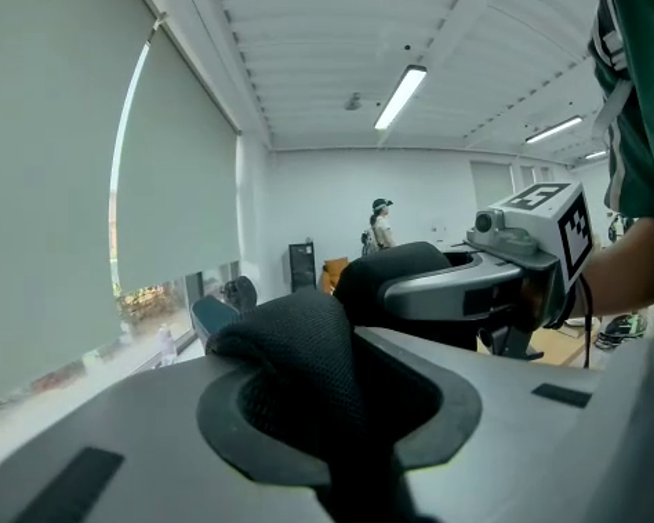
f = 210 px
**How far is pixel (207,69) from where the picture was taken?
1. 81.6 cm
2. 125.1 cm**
2

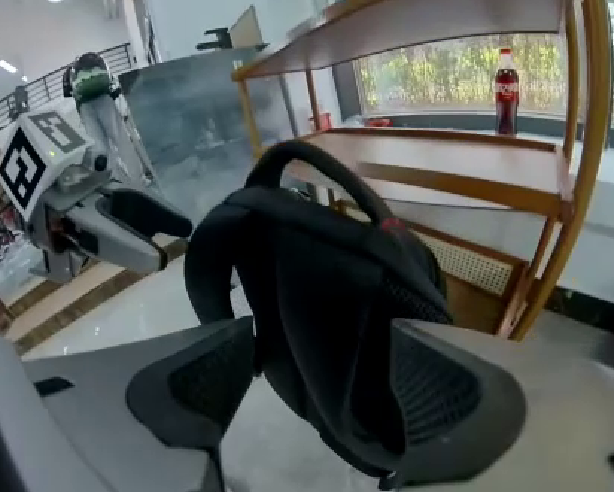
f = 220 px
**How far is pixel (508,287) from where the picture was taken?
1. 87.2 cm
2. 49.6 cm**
2

